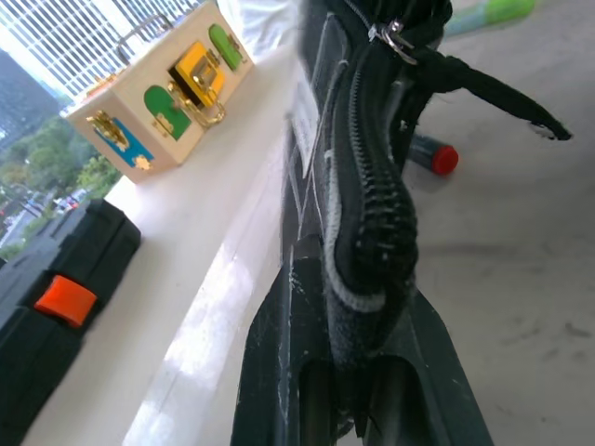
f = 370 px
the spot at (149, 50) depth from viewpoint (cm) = 43.4
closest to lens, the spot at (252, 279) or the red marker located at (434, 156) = red marker located at (434, 156)
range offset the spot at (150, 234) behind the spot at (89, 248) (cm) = 5.5
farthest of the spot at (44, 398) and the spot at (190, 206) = spot at (190, 206)
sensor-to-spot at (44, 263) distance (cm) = 29.6
